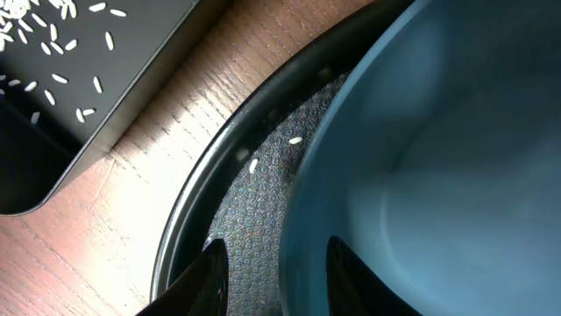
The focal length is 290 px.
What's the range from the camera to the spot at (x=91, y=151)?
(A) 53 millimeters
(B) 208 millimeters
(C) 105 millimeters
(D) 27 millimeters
C
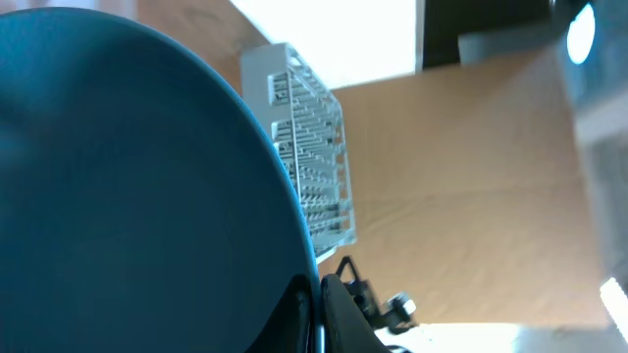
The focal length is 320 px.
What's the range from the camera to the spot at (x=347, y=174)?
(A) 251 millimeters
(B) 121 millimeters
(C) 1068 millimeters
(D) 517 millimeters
C
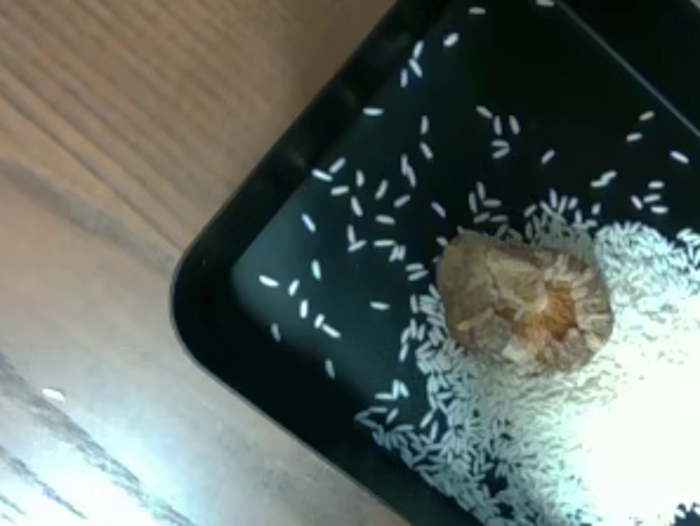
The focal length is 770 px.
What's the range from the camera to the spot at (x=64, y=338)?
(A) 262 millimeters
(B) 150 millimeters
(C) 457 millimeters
A
